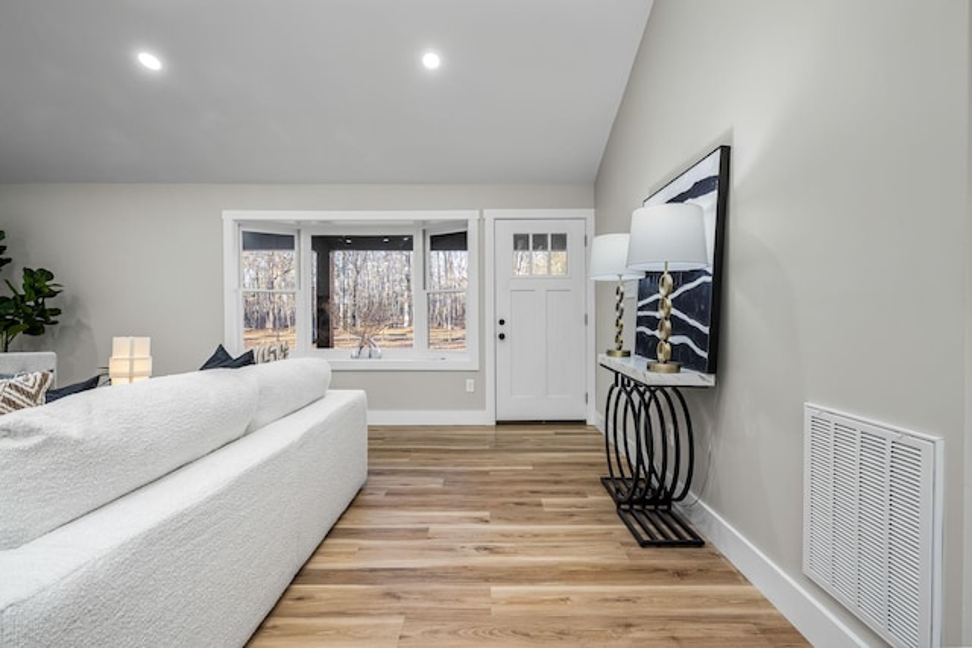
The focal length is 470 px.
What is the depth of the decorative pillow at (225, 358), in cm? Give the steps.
Opposite edges: (201, 366), (255, 363)
Physical size: about 20.7 cm
Size in pixels = sqrt((255 - 201)^2 + (366 - 363)^2) = 54 px
Distance = focal length * physical size / size in pixels = 470 * 20.7 / 54 = 180.2 cm
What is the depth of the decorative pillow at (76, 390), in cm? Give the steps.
Opposite edges: (45, 397), (100, 380)
Physical size: about 15.2 cm
Size in pixels = sqrt((100 - 45)^2 + (397 - 380)^2) = 58 px
Distance = focal length * physical size / size in pixels = 470 * 15.2 / 58 = 123.2 cm
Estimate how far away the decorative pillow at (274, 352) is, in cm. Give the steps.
Opposite edges: (254, 355), (290, 349)
Physical size: about 19.1 cm
Size in pixels = sqrt((290 - 254)^2 + (355 - 349)^2) = 36 px
Distance = focal length * physical size / size in pixels = 470 * 19.1 / 36 = 249.4 cm
